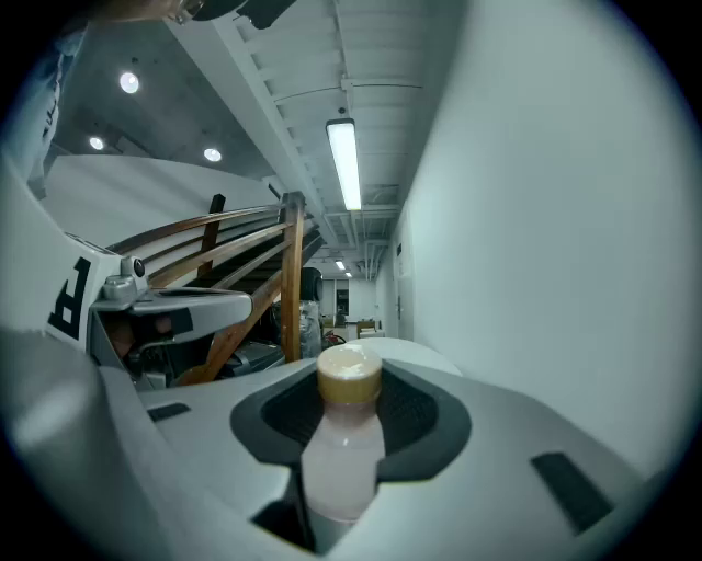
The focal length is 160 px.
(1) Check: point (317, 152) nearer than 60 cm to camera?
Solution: No
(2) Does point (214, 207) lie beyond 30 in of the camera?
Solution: Yes
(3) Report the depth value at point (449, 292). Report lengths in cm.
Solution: About 78.5 cm
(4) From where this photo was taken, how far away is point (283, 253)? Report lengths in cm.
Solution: About 141.6 cm
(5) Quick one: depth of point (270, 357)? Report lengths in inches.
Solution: About 38.1 in
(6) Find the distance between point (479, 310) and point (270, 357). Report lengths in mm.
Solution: About 1187 mm
